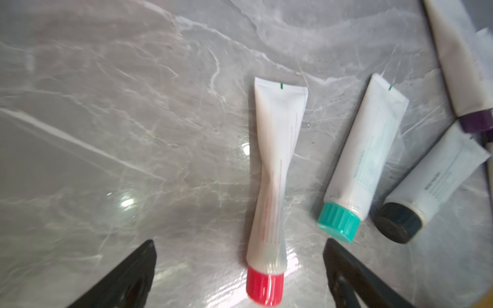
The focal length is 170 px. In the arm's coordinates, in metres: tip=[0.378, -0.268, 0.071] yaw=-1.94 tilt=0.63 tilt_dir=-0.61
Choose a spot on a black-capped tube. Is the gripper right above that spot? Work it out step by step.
Black-capped tube: at (431, 183)
Spot straight below the gripper: (232, 223)
Gap right in the picture ≈ 0.184 m
Gap up in the picture ≈ 0.029 m
Picture right, in the arm's axes = (cos(yaw), sin(yaw)) = (cos(-1.94), sin(-1.94)) = (-0.361, -0.933)
Picture up, in the arm's axes = (-sin(yaw), cos(yaw)) = (0.933, -0.361)
Move = gap right * picture right + gap up * picture up = 0.184 * (-0.361, -0.933) + 0.029 * (0.933, -0.361) = (-0.039, -0.182) m
Target = tip + move = (0.378, -0.268) + (-0.039, -0.182) = (0.339, -0.450) m
Distance to move = sqrt((-0.039)^2 + (-0.182)^2) = 0.186 m
Lined up (within 0.02 m)? 0.186 >= 0.02, so no
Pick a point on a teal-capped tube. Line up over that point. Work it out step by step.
Teal-capped tube: at (365, 149)
Spot straight below the gripper: (232, 223)
Gap right in the picture ≈ 0.122 m
Gap up in the picture ≈ 0.060 m
Picture right, in the arm's axes = (cos(yaw), sin(yaw)) = (cos(-1.94), sin(-1.94)) = (-0.361, -0.933)
Picture up, in the arm's axes = (-sin(yaw), cos(yaw)) = (0.933, -0.361)
Move = gap right * picture right + gap up * picture up = 0.122 * (-0.361, -0.933) + 0.060 * (0.933, -0.361) = (0.012, -0.135) m
Target = tip + move = (0.378, -0.268) + (0.012, -0.135) = (0.390, -0.403) m
Distance to move = sqrt(0.012^2 + (-0.135)^2) = 0.136 m
Lined up before the move (within 0.02 m)? 0.136 >= 0.02, so no
